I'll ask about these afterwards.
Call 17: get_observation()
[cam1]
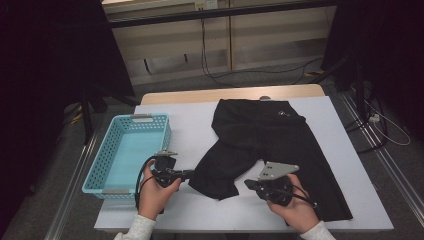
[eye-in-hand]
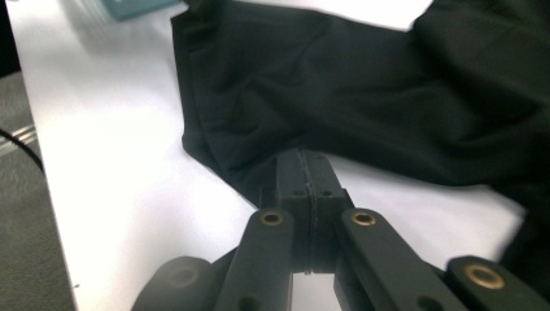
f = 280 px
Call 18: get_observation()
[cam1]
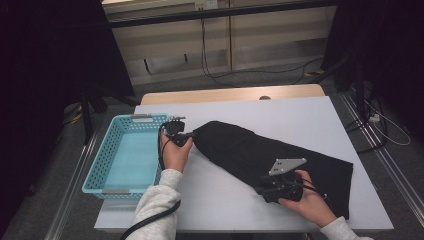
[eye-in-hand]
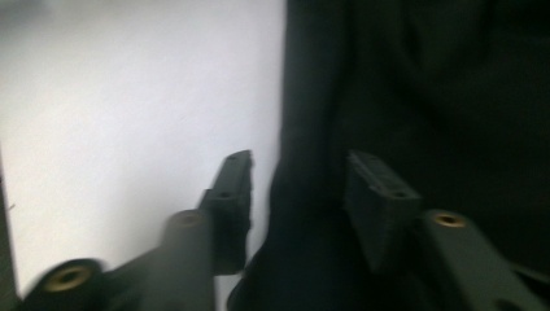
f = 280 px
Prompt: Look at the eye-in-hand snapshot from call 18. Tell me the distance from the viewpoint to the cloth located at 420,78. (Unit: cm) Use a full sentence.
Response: The camera depth at the cloth located at 420,78 is 15.9 cm.

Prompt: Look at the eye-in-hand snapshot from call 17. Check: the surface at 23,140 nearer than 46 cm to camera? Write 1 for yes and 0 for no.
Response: 0

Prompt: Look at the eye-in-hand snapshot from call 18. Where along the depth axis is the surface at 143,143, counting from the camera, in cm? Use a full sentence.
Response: The z-distance from the camera to the surface at 143,143 is 14.9 cm.

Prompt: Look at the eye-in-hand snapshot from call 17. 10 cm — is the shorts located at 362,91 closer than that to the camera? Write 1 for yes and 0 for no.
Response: 0

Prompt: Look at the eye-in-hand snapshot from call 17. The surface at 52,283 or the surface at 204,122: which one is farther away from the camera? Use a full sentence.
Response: Ranking the surface at 52,283 and the surface at 204,122 by depth, the farther comes out as the surface at 52,283.

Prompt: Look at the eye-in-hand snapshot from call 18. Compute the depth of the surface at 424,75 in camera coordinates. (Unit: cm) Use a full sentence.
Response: The surface at 424,75 lies at roughly 16.1 cm from the camera.

